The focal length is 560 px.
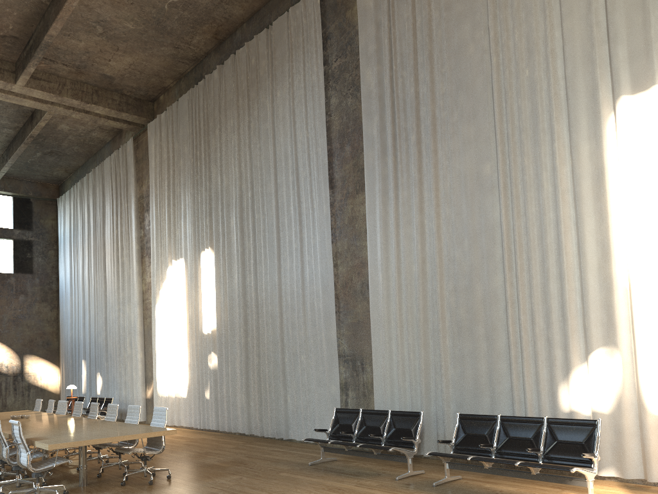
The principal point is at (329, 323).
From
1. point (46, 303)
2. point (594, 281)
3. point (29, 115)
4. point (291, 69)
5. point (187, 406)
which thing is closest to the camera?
point (594, 281)

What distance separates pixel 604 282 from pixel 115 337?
1528 cm

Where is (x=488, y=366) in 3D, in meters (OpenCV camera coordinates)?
(2.22, 0.59, 7.84)

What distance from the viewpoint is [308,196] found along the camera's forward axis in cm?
1083

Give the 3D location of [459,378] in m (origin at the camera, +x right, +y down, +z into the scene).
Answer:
(1.89, 0.80, 8.19)

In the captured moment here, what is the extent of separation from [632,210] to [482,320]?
7.67 ft

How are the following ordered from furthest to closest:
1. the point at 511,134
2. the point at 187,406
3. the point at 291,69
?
the point at 187,406 → the point at 291,69 → the point at 511,134

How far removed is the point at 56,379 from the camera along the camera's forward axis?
2298 cm

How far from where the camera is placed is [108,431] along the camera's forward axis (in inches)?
303

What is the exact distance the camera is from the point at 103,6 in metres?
12.1

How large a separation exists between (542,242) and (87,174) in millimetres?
17717

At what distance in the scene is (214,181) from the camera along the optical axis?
1345cm

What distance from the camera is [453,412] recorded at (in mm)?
8270

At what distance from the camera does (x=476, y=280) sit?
796 cm

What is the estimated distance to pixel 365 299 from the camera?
9.85 meters

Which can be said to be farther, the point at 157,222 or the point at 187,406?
the point at 157,222

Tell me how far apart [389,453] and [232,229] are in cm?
640

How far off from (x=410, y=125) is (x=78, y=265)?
627 inches

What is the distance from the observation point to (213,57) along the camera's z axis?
1392 centimetres

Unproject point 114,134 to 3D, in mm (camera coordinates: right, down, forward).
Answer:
(-7071, -6222, 18577)

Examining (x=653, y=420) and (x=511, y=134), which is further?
(x=511, y=134)

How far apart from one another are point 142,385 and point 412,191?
1103 centimetres

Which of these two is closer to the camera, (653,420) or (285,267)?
(653,420)
